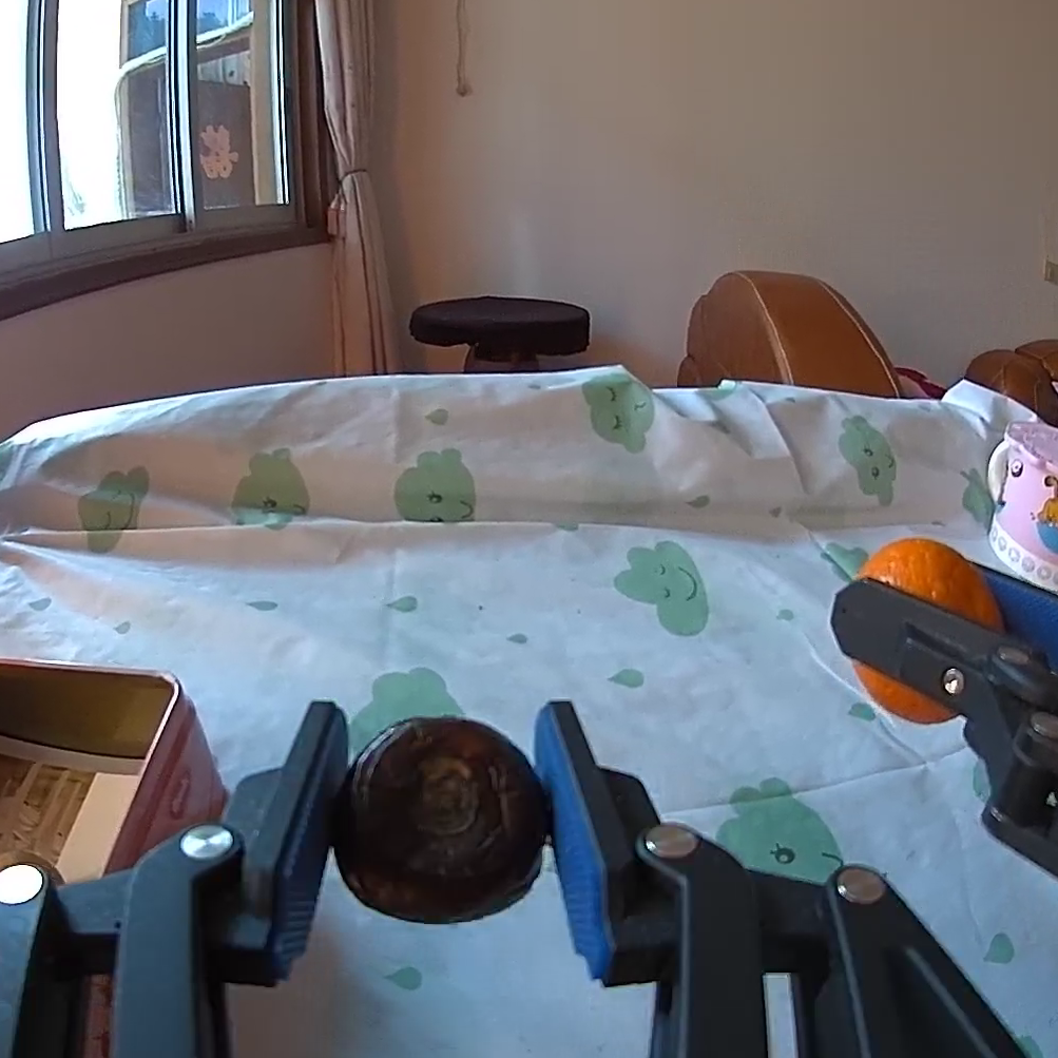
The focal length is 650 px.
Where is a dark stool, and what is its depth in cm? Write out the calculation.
Pixel: (507, 332)
Edges: (411, 333), (589, 333)
Apparent span = 589 - 411 = 178 px
Actual span ≈ 56.9 cm
Distance = focal length × actual span / apparent span = 650 × 56.9 / 178 = 207.8 cm
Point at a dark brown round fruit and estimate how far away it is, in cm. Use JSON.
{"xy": [443, 804], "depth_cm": 9.6}
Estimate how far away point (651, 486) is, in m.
0.35
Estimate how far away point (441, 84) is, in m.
1.99
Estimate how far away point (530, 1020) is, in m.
0.13
